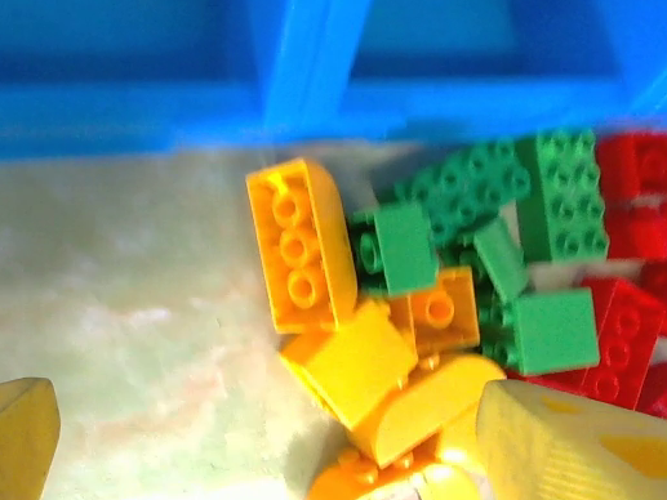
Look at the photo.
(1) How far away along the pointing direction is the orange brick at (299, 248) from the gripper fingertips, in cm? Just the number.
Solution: 10
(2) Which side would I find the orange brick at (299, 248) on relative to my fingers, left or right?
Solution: right
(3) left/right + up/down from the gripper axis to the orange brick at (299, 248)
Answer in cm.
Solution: 1 to the right / 4 down
